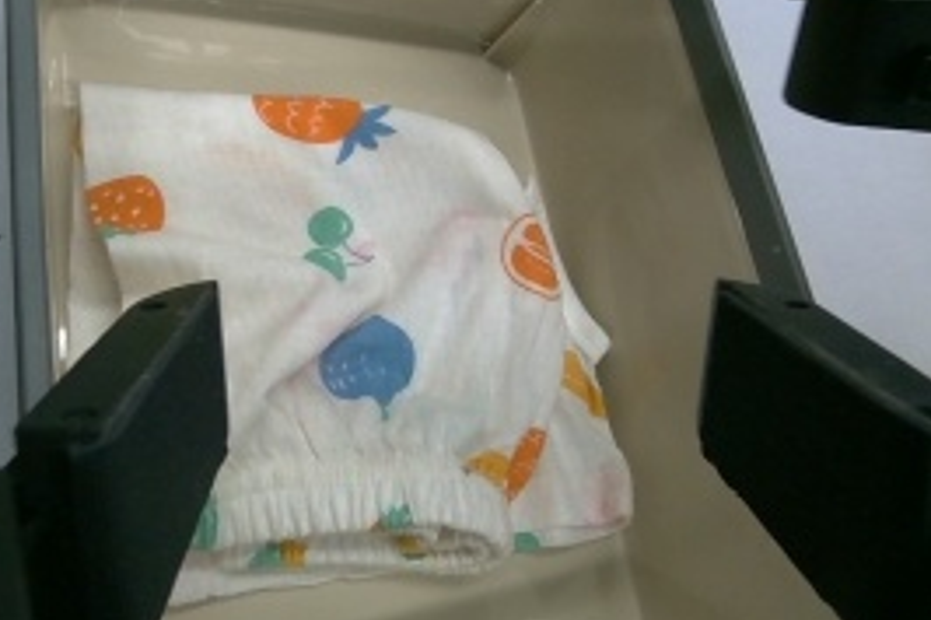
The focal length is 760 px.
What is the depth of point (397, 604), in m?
0.216
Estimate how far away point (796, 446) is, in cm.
8.3
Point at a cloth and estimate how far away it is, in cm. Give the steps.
Position in the image: (365, 348)
Endpoints: (326, 99), (375, 573)
Size in the image = √((375 - 326)² + (573 - 99)²) = 477 px
Actual size ≈ 14.2 cm
Depth = focal length × actual size / size in the image = 760 × 14.2 / 477 = 22.6 cm
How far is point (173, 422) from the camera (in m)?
0.080
